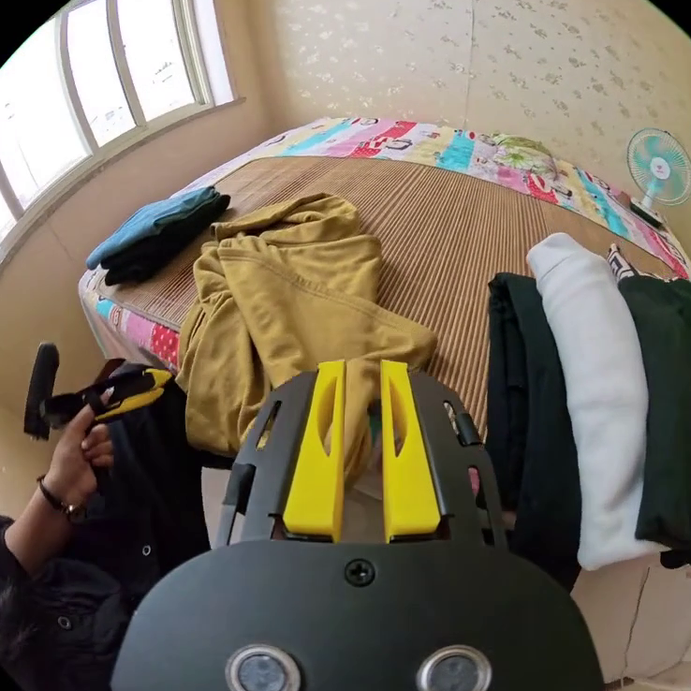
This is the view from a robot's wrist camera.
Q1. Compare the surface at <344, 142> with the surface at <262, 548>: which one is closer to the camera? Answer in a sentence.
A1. Weighing the surface at <344, 142> against the surface at <262, 548> for camera distance, the nearer is the surface at <262, 548>.

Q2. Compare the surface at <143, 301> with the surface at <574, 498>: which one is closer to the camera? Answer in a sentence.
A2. Weighing the surface at <143, 301> against the surface at <574, 498> for camera distance, the nearer is the surface at <574, 498>.

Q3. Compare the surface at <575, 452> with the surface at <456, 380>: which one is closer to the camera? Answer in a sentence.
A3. Weighing the surface at <575, 452> against the surface at <456, 380> for camera distance, the nearer is the surface at <575, 452>.

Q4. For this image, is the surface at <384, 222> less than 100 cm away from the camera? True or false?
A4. True.

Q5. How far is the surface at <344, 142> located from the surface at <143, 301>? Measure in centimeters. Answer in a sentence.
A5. The actual distance between the surface at <344, 142> and the surface at <143, 301> is close to 95 cm.

